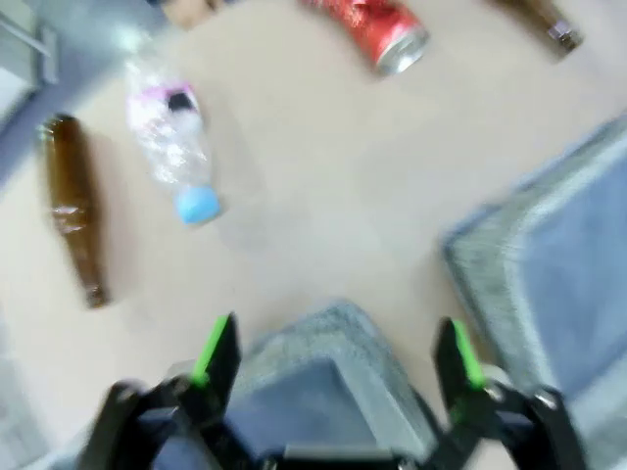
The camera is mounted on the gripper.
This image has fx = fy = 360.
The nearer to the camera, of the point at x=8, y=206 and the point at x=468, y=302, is the point at x=468, y=302.
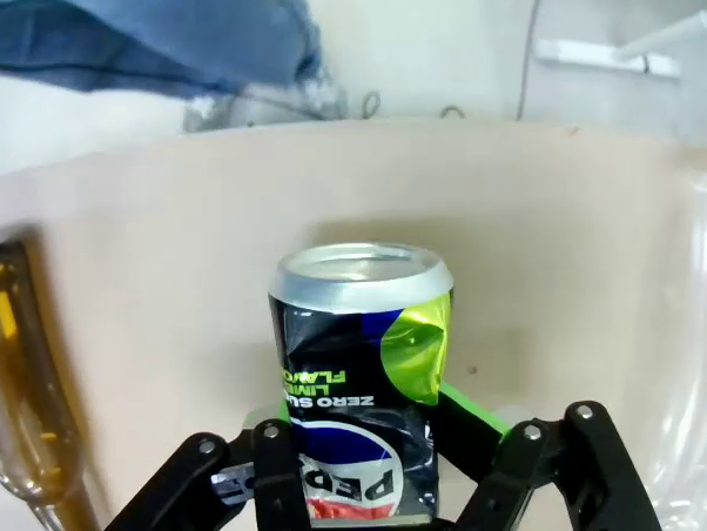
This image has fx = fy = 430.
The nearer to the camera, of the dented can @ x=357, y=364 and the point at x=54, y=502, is the dented can @ x=357, y=364.
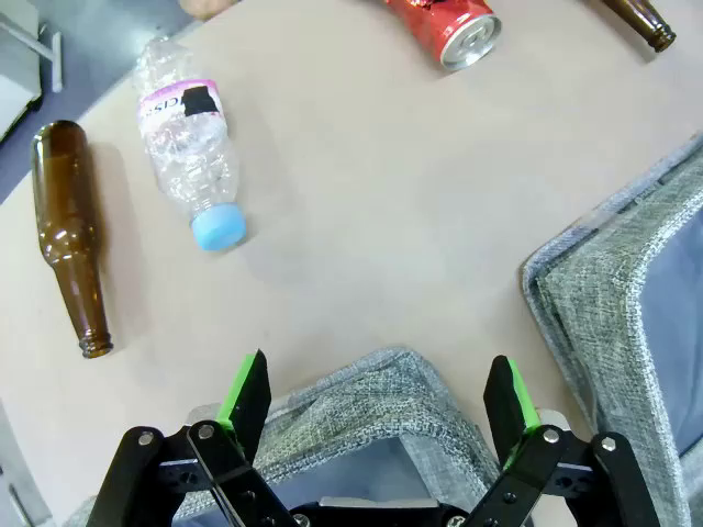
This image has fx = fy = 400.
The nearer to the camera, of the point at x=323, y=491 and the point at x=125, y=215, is the point at x=323, y=491.
